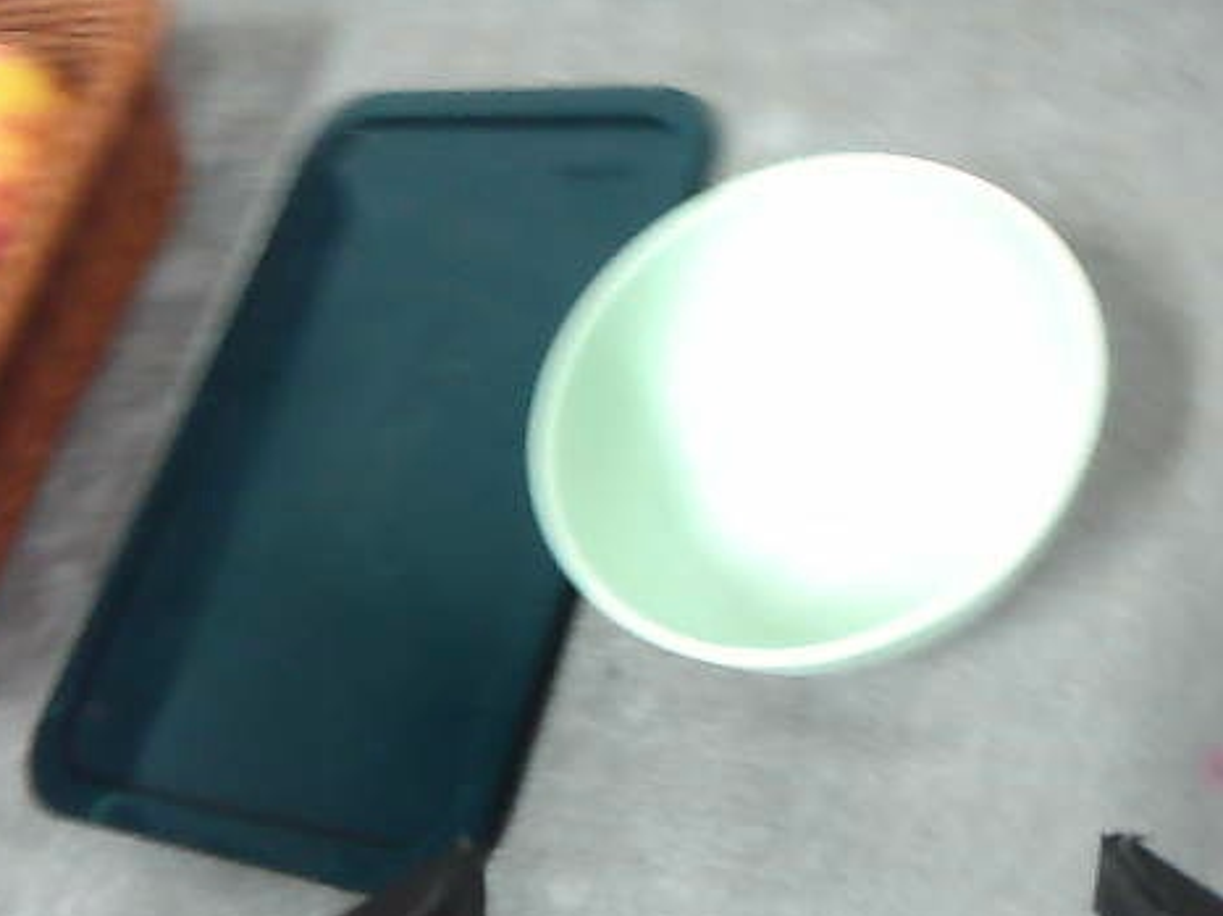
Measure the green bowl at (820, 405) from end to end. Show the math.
Physical size ≈ 13.7 cm
Edges: (673, 650), (961, 170)
Apparent size = √((961 − 673)² + (650 − 170)²) = 560 px
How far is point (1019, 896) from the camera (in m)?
0.277
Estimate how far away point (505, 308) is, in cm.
38.4
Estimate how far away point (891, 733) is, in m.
0.299
